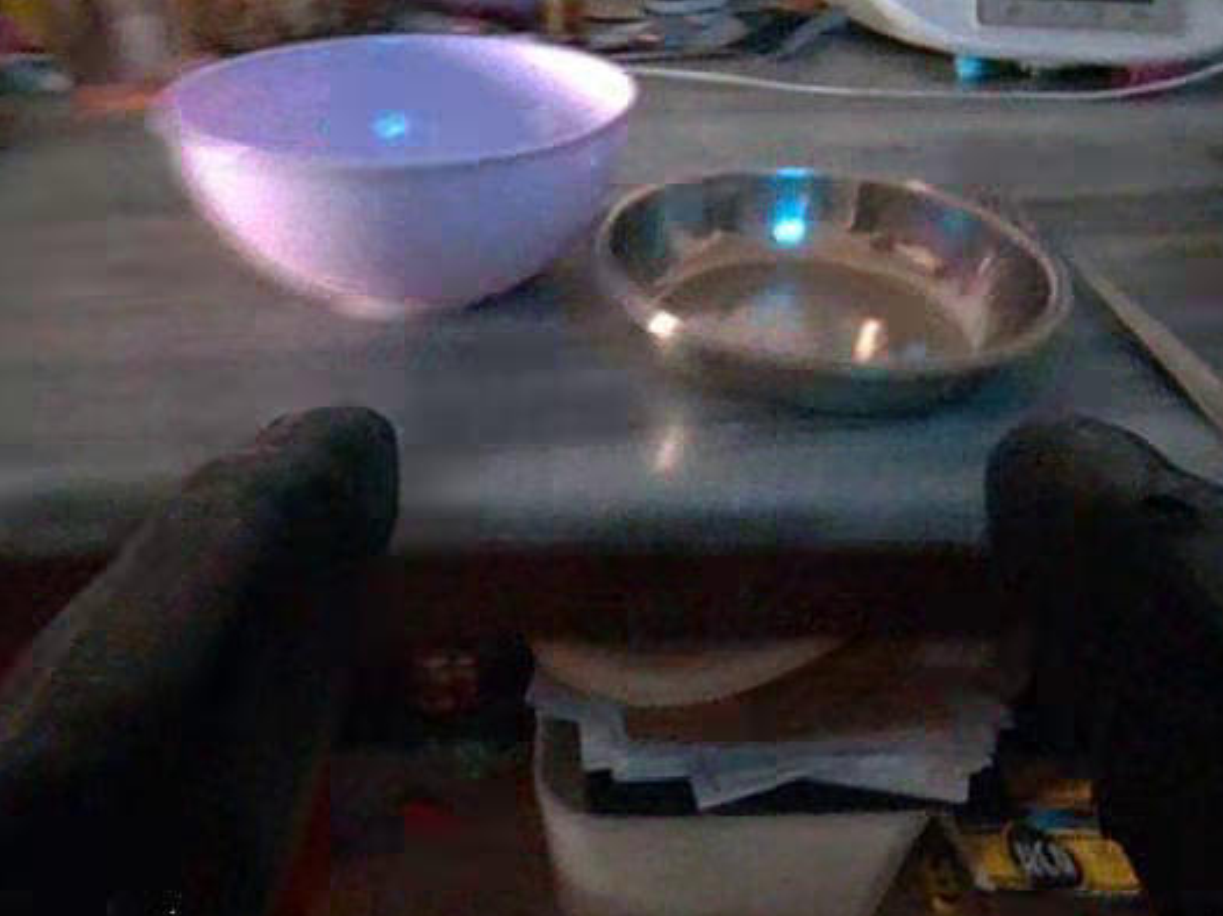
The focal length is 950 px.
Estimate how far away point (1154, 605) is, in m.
0.072
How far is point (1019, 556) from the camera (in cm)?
9.7
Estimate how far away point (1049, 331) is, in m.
0.254
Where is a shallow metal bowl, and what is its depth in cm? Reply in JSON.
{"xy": [826, 291], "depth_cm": 31.7}
